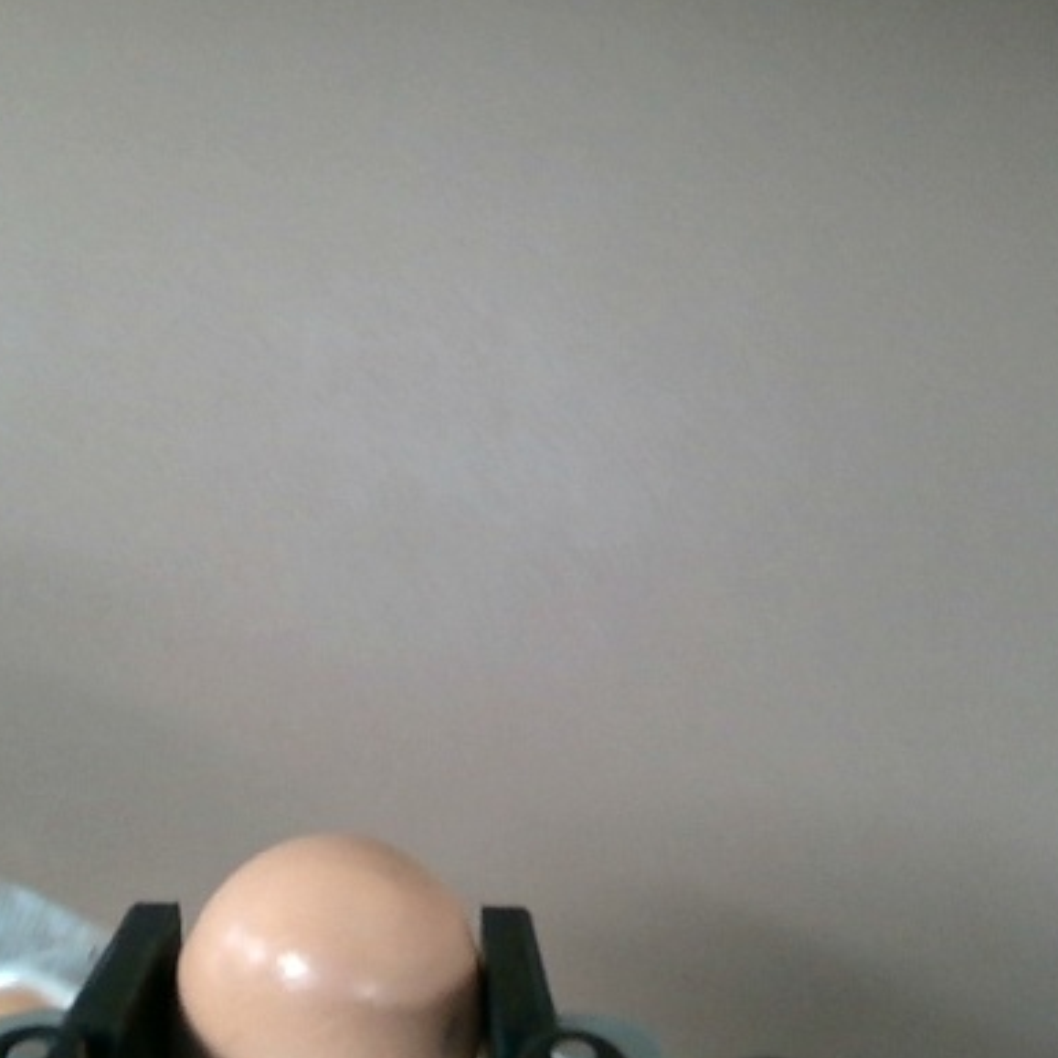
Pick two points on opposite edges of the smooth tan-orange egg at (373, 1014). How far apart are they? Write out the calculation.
Real size: about 3.6 cm
Opposite edges: (185, 1014), (478, 1014)
Size in pixels = 478 - 185 = 293 px
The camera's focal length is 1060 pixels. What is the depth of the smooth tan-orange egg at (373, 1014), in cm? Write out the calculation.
Distance from the camera = focal length * real size / size in pixels = 1060 * 3.6 / 293 = 13.0 cm
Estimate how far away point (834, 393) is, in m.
0.300
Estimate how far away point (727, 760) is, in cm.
30.2
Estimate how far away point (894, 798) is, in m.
0.288
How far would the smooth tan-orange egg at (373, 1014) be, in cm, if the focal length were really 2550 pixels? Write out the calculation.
Distance from the camera = focal length * real size / size in pixels = 2550 * 3.6 / 293 = 31.3 cm
